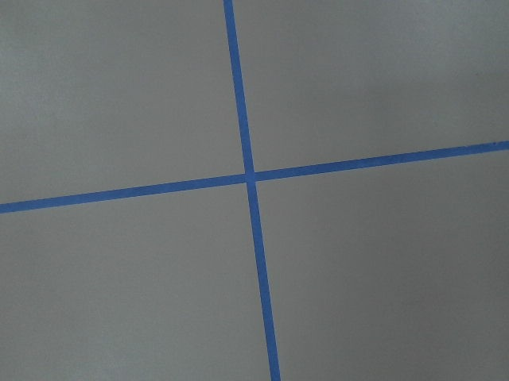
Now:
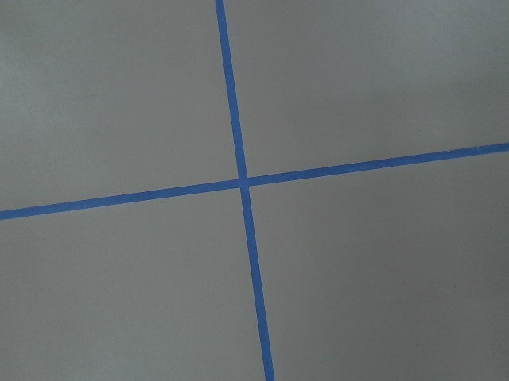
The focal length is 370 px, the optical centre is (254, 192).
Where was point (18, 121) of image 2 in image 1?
[12, 109]
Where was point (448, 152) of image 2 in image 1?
[466, 147]
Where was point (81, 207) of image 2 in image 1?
[79, 202]
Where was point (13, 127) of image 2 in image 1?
[7, 116]
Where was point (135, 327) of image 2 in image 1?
[136, 327]
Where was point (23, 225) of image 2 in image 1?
[19, 220]
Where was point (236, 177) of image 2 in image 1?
[242, 171]
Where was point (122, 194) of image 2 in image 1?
[122, 189]
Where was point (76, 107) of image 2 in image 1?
[74, 95]
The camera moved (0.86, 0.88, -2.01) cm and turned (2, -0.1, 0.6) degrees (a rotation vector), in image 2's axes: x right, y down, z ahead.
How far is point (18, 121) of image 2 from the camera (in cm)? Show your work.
Same point in image 1: (12, 109)
Lens distortion: small
Corrected for the turn = (12, 109) rotated by (-2, 0.1, -0.6) degrees = (14, 125)
Shift in x = 14 − 18 = -4 px, too small to triangulate
Depth by eye ≈ 42.3 cm
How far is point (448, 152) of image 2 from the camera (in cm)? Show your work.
Same point in image 1: (466, 147)
Lens distortion: small
Corrected for the turn = (466, 147) rotated by (-2, 0.1, -0.6) degrees = (466, 158)
Shift in x = 466 − 448 = 18 px
Pixels from centre = 466 − 254 = 212 px
Depth = (focal length × move right − pixels from centre × move ahead) ÷ shift = (370 × 0.86 − 212 × (-2.01)) ÷ 18 = (318.2 − (-426.12)) ÷ 18 = 744.32 ÷ 18 = 41.4 cm
